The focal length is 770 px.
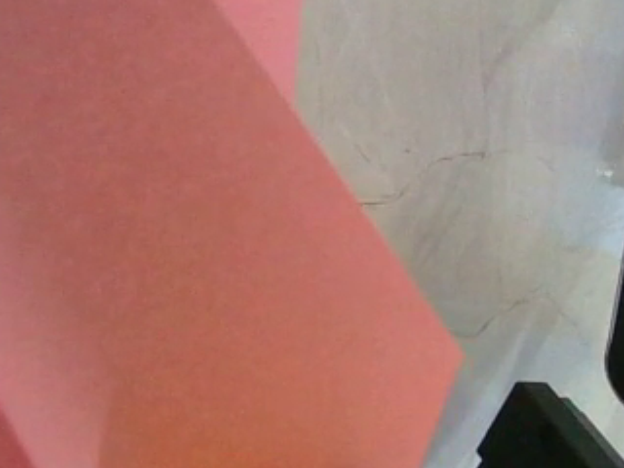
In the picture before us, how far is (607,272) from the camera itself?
1.026 ft

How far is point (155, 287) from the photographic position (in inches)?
3.61

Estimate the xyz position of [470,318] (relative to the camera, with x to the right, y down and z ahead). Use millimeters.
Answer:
(41, 22, 196)

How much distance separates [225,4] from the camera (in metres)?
0.096

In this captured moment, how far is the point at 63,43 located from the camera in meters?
0.076

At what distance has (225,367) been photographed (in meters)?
0.103

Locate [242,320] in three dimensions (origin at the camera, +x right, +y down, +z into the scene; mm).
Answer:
(-9, 12, 105)

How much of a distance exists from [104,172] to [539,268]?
0.583 feet

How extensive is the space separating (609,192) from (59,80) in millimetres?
245

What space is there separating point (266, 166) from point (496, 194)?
98 mm

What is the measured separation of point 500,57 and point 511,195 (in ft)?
0.137

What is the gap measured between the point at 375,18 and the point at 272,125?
33mm

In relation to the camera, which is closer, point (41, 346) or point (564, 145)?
point (41, 346)

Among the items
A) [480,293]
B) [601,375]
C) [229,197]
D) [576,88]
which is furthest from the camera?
[601,375]

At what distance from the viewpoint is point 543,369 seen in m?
0.270

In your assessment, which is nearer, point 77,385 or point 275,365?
point 77,385

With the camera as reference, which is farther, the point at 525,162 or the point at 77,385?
the point at 525,162

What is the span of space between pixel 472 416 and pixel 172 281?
14.7cm

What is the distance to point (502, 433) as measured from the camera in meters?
0.177

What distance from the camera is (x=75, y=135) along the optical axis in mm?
79

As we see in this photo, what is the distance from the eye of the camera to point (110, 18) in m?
0.079

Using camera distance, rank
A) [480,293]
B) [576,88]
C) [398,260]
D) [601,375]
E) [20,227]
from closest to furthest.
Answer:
[20,227] < [398,260] < [480,293] < [576,88] < [601,375]

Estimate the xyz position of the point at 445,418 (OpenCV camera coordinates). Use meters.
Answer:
(0.035, 0.049, 0.200)
